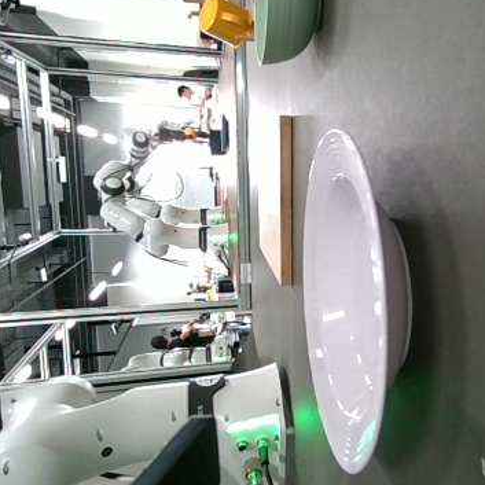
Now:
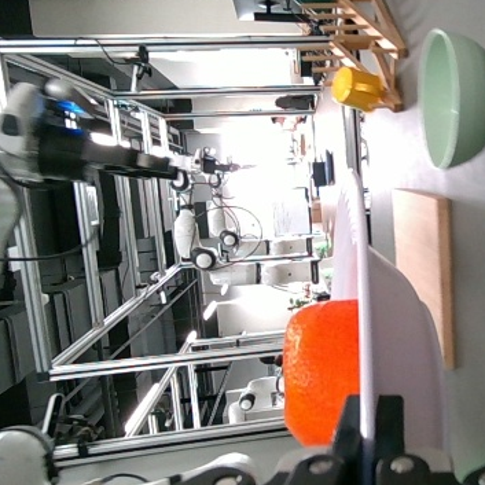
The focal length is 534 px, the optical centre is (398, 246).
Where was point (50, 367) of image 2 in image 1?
out of view
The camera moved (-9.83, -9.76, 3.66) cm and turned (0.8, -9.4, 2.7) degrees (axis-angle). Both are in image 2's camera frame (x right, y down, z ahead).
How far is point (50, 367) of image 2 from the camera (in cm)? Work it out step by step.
Same point in image 1: out of view, so can't triangulate
Depth ~ 194.7 cm
